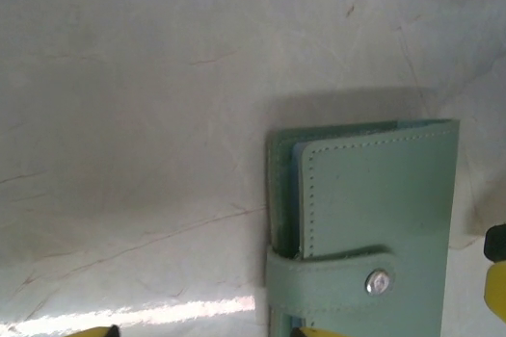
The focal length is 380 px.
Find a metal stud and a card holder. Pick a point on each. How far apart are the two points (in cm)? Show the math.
Metal stud: pixel (377, 280), depth ≈ 13.6 cm
Card holder: pixel (372, 251), depth ≈ 13.8 cm
Difference across the image ≈ 1.0 cm
Depth difference = 13.8 − 13.6 = 0.2 cm
Total distance = √(difference across the image² + depth difference²) = √(1.0² + 0.2²) = 1.0 cm
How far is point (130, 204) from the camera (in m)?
0.123
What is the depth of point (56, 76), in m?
0.108
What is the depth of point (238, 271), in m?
0.143
